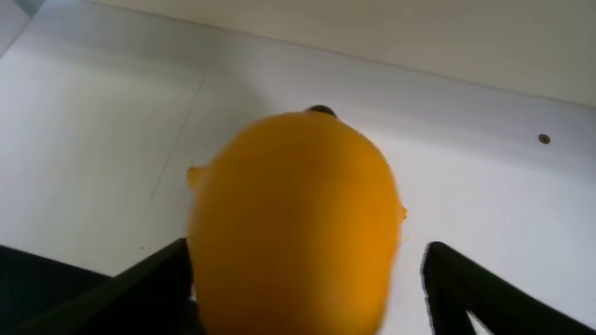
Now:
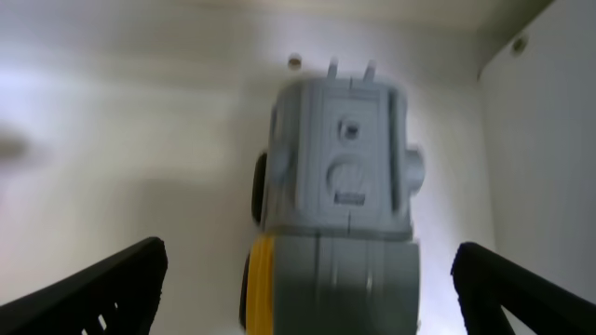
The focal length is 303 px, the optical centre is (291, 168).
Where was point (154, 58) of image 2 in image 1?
[439, 127]
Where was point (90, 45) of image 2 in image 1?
[390, 112]
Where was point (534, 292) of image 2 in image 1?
on the gripper
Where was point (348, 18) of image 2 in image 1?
[588, 109]
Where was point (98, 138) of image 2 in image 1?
[410, 187]
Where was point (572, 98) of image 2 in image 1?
out of view
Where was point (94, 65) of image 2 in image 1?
[396, 128]
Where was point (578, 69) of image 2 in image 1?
out of view
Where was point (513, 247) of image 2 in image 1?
out of view
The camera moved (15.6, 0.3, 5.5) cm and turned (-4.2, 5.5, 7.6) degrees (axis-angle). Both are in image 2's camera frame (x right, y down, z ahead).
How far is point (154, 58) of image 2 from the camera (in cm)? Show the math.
In image 1: (439, 127)
Lens distortion: small
Without the rotation = (439, 127) rotated by (4.2, -5.5, -7.6) degrees = (399, 89)
Parallax in x = 399 − 154 = 245 px
Pixels from centre = 399 − 291 = 108 px
Depth = (focal length × move right − pixels from centre × move ahead) ÷ parallax = (303 × 15.6 − 108 × 5.5) ÷ 245 = (4726.8 − 594) ÷ 245 = 4132.8 ÷ 245 = 16.9 cm
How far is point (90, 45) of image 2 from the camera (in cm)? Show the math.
In image 1: (390, 112)
Lens distortion: small
Without the rotation = (390, 112) rotated by (4.2, -5.5, -7.6) degrees = (351, 80)
Parallax in x = 351 − 90 = 261 px
Pixels from centre = 351 − 291 = 60 px
Depth = (focal length × move right − pixels from centre × move ahead) ÷ parallax = (303 × 15.6 − 60 × 5.5) ÷ 261 = (4726.8 − 330) ÷ 261 = 4396.8 ÷ 261 = 16.8 cm
